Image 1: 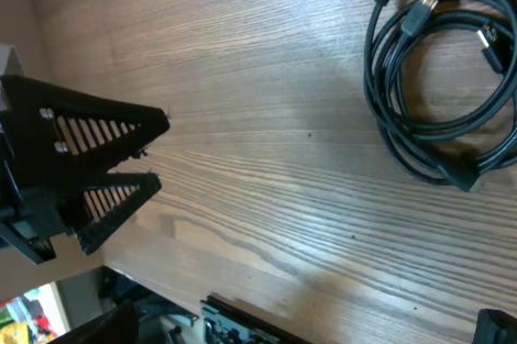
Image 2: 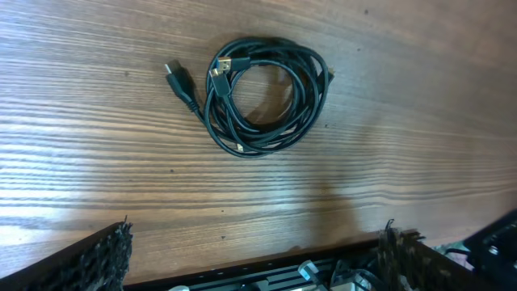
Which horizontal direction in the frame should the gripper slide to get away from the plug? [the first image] left
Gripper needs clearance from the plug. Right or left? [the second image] right
